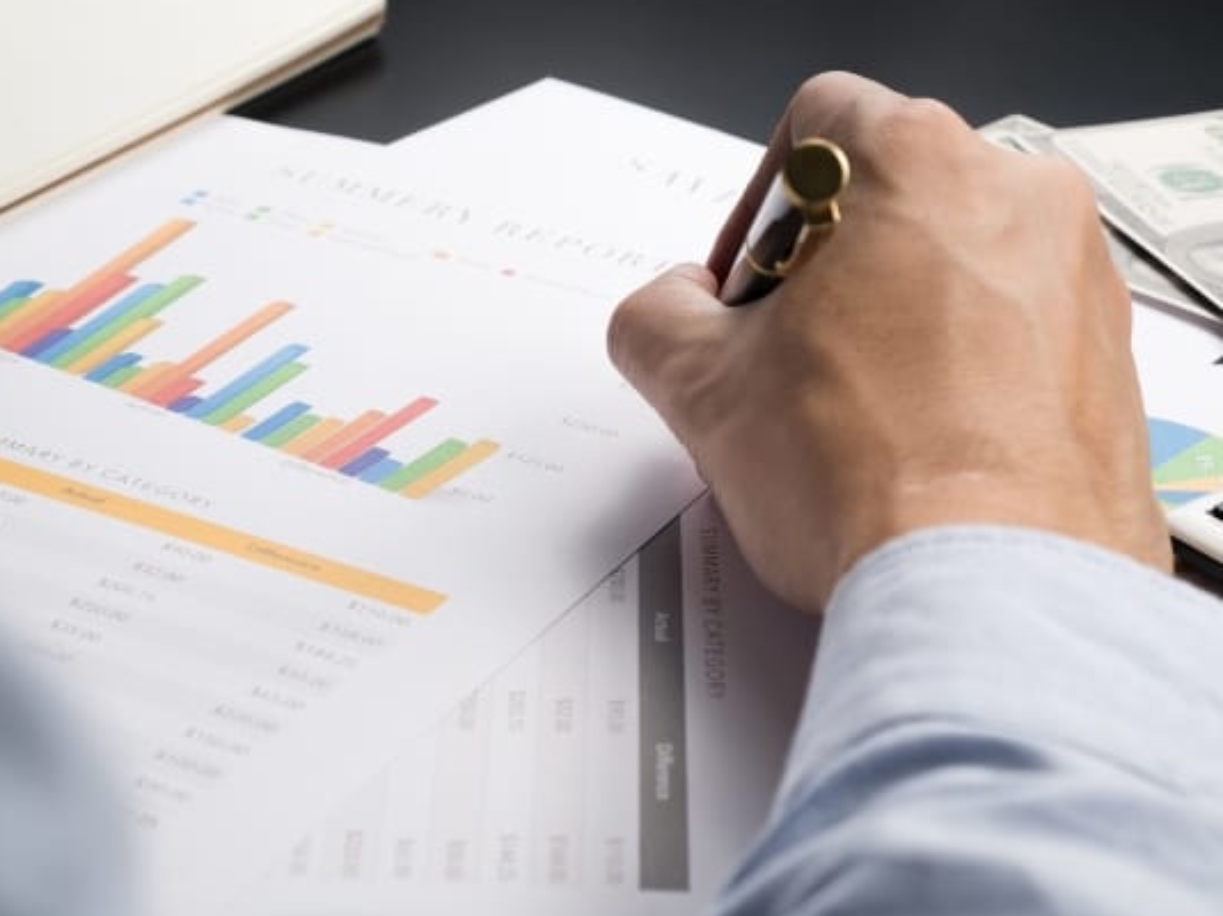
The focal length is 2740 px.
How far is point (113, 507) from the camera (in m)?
0.496
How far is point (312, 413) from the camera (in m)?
0.523
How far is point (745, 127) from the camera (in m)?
0.647
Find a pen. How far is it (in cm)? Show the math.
Pixel: (788, 218)
Opposite edges: (734, 305), (834, 145)
Size in the image = sqrt((834 - 734)^2 + (305 - 145)^2) = 189 px
True size ≈ 3.4 cm
Depth = focal length * true size / size in the image = 2740 * 3.4 / 189 = 49.3 cm
